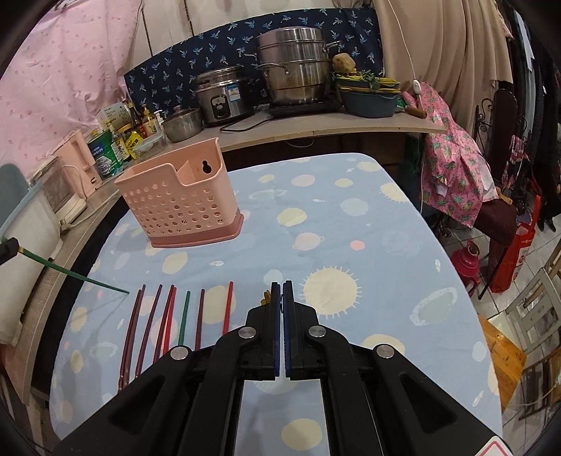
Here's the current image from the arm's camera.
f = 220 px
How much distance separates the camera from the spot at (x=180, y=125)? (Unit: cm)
75.1
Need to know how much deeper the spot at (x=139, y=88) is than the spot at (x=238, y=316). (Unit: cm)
60.7
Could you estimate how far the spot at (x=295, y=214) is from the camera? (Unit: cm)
34.6
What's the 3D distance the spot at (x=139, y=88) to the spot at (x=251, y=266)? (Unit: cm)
132.6
